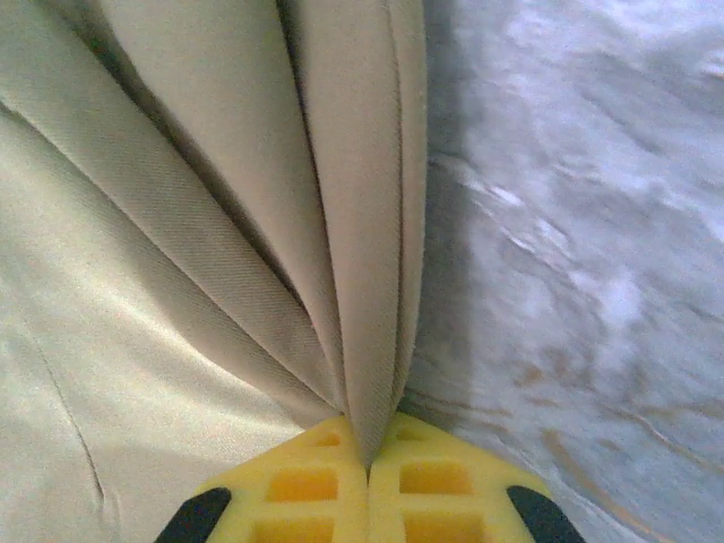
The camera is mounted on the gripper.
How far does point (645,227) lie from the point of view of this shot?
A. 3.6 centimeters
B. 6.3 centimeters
B.

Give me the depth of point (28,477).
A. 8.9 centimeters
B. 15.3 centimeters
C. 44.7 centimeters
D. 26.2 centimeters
B.

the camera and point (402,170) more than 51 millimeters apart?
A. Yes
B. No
A.

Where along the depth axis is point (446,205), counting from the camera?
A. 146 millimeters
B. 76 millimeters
B.

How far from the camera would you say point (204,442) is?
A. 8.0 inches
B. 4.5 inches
B.

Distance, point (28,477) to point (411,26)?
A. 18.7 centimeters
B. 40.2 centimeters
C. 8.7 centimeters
A.

